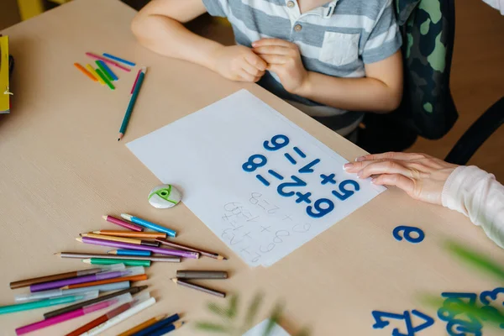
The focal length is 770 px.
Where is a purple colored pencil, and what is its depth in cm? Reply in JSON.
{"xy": [139, 247], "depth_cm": 106.3}
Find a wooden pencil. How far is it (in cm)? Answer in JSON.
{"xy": [191, 249], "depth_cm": 106.0}
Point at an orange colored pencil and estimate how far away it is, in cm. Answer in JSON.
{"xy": [108, 281], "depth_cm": 102.8}
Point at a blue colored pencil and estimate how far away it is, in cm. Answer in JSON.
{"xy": [132, 102], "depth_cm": 131.4}
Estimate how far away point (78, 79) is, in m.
1.383
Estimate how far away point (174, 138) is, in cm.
124.9
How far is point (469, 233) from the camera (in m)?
1.089
